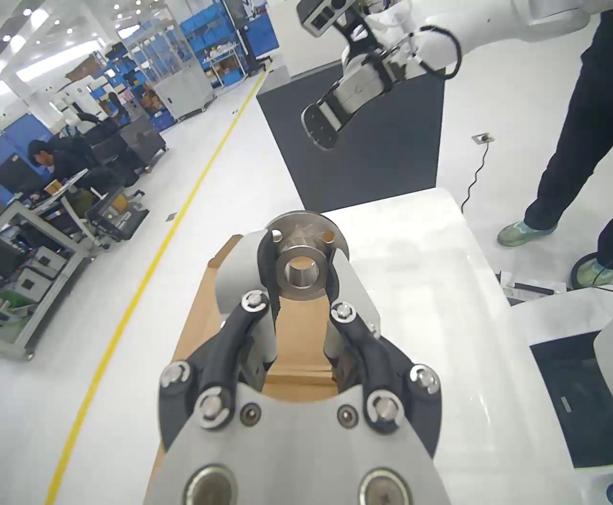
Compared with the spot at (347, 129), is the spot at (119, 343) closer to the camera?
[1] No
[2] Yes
[1]
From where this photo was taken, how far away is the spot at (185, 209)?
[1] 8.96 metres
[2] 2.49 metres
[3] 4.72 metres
[2]
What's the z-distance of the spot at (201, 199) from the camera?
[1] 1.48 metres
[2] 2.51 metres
[2]
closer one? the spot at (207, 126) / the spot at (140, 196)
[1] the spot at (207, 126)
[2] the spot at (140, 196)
[2]
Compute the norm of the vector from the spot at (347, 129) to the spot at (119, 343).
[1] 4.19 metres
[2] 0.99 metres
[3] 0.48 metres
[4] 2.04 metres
[4]
